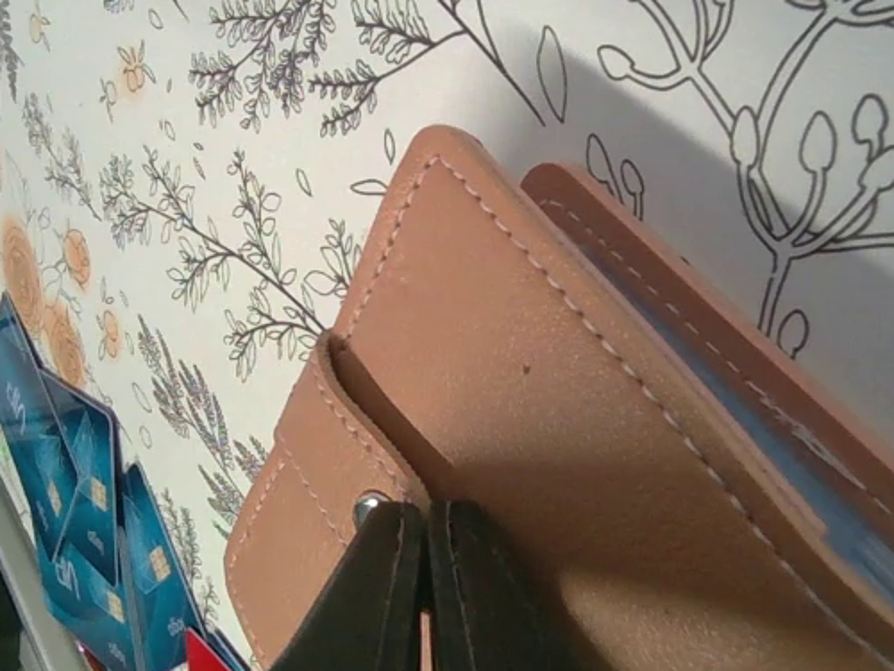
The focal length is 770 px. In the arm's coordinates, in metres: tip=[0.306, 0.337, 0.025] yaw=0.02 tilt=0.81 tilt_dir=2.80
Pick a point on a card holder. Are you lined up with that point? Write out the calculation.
Card holder: at (494, 382)
Going straight down, the gripper lands at: (531, 491)
Offset right in the picture ≈ 0.009 m (measured parallel to the ground, though from here the point appears left of the landing spot)
Offset up in the picture ≈ 0.023 m
Picture right, in the arm's axes = (cos(yaw), sin(yaw)) = (cos(0.02), sin(0.02)) = (1.000, 0.020)
Picture up, in the arm's axes = (-sin(yaw), cos(yaw)) = (-0.020, 1.000)
Move = offset right * picture right + offset up * picture up = 0.009 * (1.000, 0.020) + 0.023 * (-0.020, 1.000) = (0.009, 0.023) m
Target = tip + move = (0.306, 0.337) + (0.009, 0.023) = (0.315, 0.360) m
Distance to move = sqrt(0.009^2 + 0.023^2) = 0.025 m
Lined up (within 0.02 m)? 0.025 >= 0.02, so no
